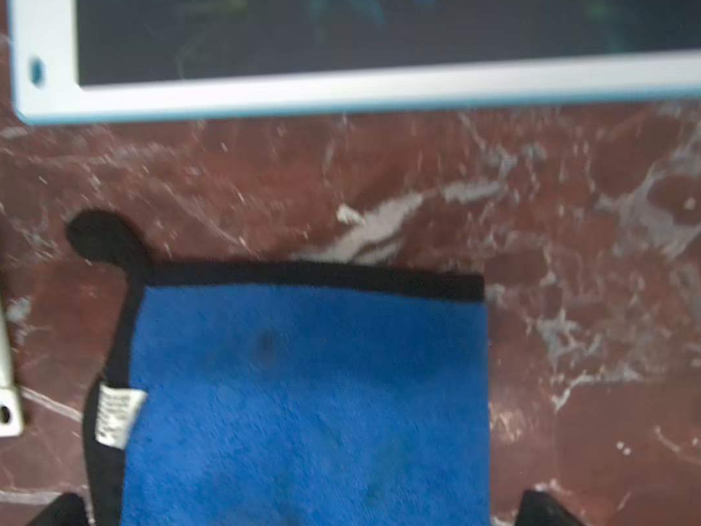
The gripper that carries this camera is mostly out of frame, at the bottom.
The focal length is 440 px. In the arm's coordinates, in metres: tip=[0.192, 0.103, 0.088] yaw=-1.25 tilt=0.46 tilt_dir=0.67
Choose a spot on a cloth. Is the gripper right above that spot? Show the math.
Cloth: at (308, 421)
Where the gripper would land: (332, 409)
Gap right in the image ≈ -0.009 m
Gap up in the image ≈ -0.004 m
Image right, in the arm's axes = (cos(yaw), sin(yaw)) = (cos(-1.25), sin(-1.25)) = (0.315, -0.949)
Image up, in the arm's axes = (-sin(yaw), cos(yaw)) = (0.949, 0.315)
Move = gap right * image right + gap up * image up = -0.009 * (0.315, -0.949) + (-0.004) * (0.949, 0.315) = (-0.007, 0.007) m
New position = tip + move = (0.192, 0.103) + (-0.007, 0.007) = (0.185, 0.110) m
Length of the move = sqrt((-0.007)^2 + 0.007^2) = 0.010 m
Lined up (within 0.02 m)? 0.010 < 0.02, so yes
